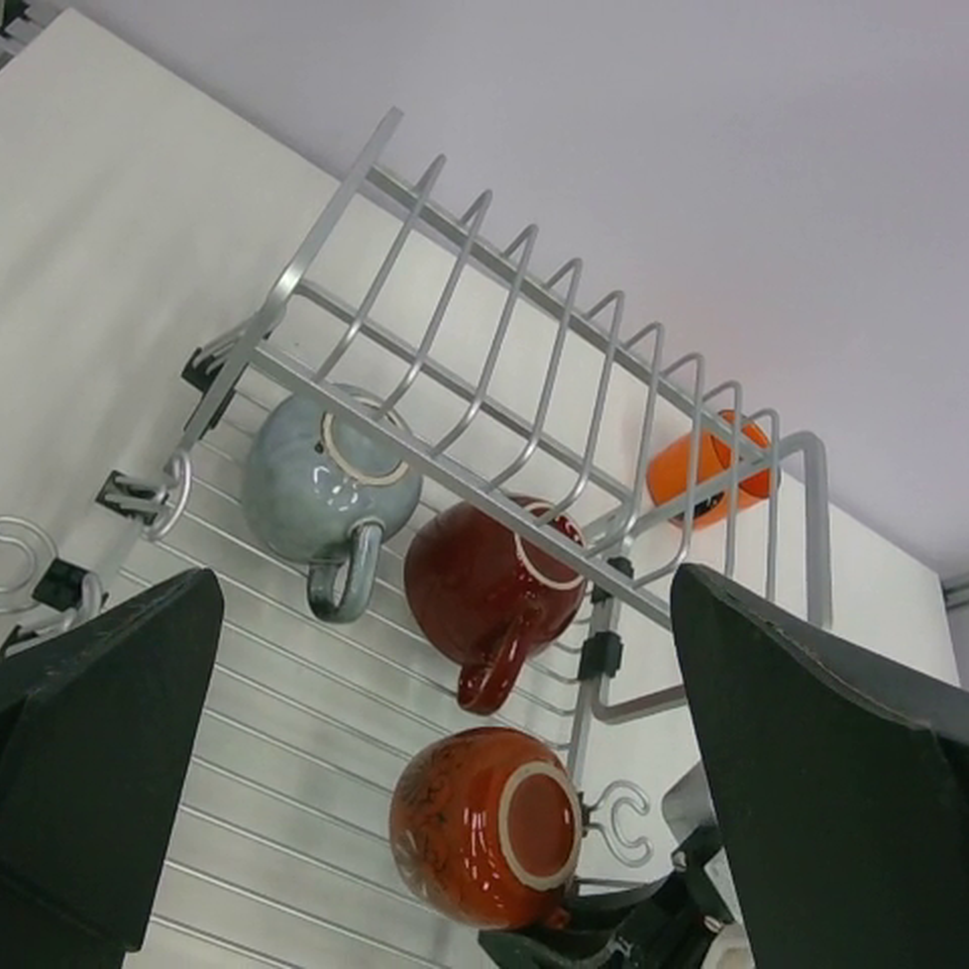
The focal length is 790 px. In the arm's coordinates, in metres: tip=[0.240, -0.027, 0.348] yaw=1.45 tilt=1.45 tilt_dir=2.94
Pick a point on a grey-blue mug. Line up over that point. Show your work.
Grey-blue mug: at (332, 493)
Where the gripper would land: (99, 821)
Offset right in the image ≈ 0.060 m
Offset up in the image ≈ 0.147 m
Image right, in the arm's axes = (cos(yaw), sin(yaw)) = (cos(1.45), sin(1.45)) = (0.121, 0.993)
Image up, in the arm's axes = (-sin(yaw), cos(yaw)) = (-0.993, 0.121)
Move = offset right * image right + offset up * image up = 0.060 * (0.121, 0.993) + 0.147 * (-0.993, 0.121) = (-0.139, 0.077) m
Goal = tip + move = (0.240, -0.027) + (-0.139, 0.077) = (0.101, 0.050) m
Length of the move = sqrt((-0.139)^2 + 0.077^2) = 0.159 m
Lined up already (within 0.02 m)? 0.159 >= 0.02, so no
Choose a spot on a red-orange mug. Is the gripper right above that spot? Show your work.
Red-orange mug: at (483, 822)
Where the gripper would land: (99, 821)
Offset right in the image ≈ 0.116 m
Offset up in the image ≈ -0.011 m
Image right, in the arm's axes = (cos(yaw), sin(yaw)) = (cos(1.45), sin(1.45)) = (0.121, 0.993)
Image up, in the arm's axes = (-sin(yaw), cos(yaw)) = (-0.993, 0.121)
Move = offset right * image right + offset up * image up = 0.116 * (0.121, 0.993) + (-0.011) * (-0.993, 0.121) = (0.025, 0.114) m
Goal = tip + move = (0.240, -0.027) + (0.025, 0.114) = (0.265, 0.087) m
Length of the move = sqrt(0.025^2 + 0.114^2) = 0.117 m
Lined up (within 0.02 m)? 0.117 >= 0.02, so no
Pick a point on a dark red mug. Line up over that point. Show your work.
Dark red mug: at (493, 596)
Where the gripper would land: (99, 821)
Offset right in the image ≈ 0.172 m
Offset up in the image ≈ 0.124 m
Image right, in the arm's axes = (cos(yaw), sin(yaw)) = (cos(1.45), sin(1.45)) = (0.121, 0.993)
Image up, in the arm's axes = (-sin(yaw), cos(yaw)) = (-0.993, 0.121)
Move = offset right * image right + offset up * image up = 0.172 * (0.121, 0.993) + 0.124 * (-0.993, 0.121) = (-0.102, 0.186) m
Goal = tip + move = (0.240, -0.027) + (-0.102, 0.186) = (0.138, 0.159) m
Length of the move = sqrt((-0.102)^2 + 0.186^2) = 0.212 m
Lined up already (within 0.02 m)? 0.212 >= 0.02, so no
